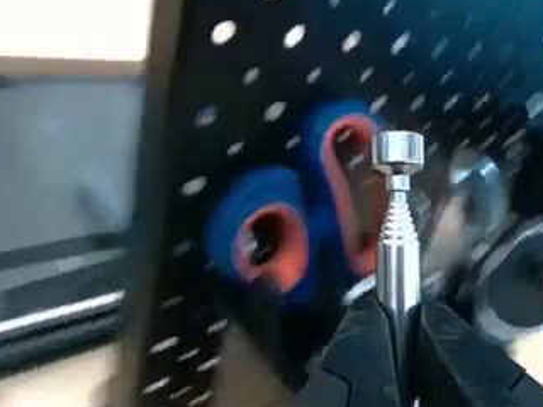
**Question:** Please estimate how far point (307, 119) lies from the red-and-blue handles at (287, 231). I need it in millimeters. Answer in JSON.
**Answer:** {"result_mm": 41}

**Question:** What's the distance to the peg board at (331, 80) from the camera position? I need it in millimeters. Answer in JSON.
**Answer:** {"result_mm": 194}

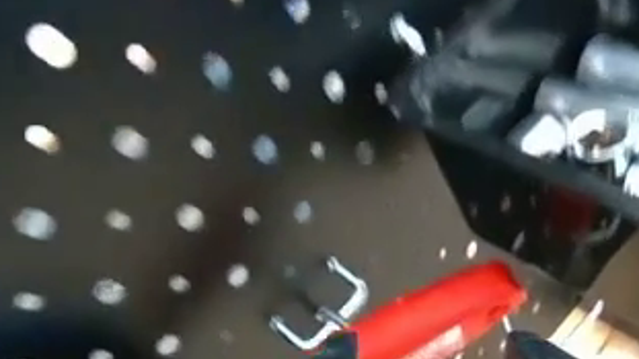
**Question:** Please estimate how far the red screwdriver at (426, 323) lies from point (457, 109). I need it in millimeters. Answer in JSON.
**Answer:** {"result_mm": 63}

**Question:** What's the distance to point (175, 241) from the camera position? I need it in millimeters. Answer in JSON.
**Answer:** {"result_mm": 156}

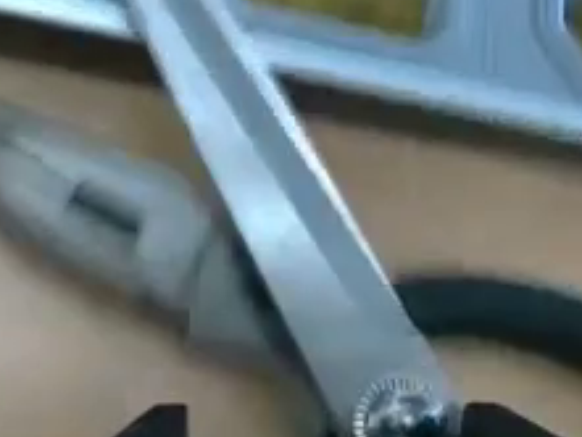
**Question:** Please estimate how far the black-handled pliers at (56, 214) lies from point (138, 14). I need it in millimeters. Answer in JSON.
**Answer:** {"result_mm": 29}

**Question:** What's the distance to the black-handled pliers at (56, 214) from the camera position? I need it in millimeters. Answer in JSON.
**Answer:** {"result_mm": 114}

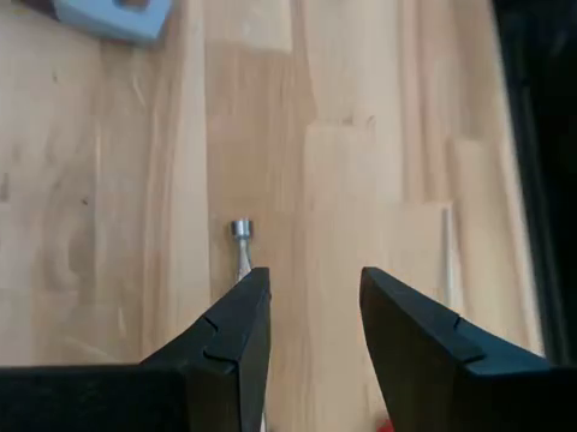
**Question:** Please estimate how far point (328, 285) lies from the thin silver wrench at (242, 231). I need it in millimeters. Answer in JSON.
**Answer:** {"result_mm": 47}

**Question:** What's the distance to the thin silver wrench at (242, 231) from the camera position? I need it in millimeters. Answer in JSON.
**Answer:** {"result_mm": 165}

